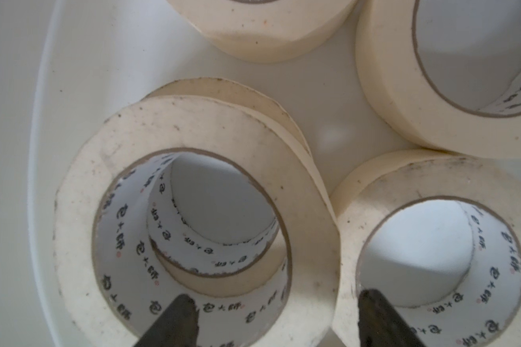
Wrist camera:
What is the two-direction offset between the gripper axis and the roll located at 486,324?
Right by 0.114 m, down by 0.048 m
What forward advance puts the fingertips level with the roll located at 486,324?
0.028 m
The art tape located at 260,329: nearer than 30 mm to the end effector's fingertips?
Yes
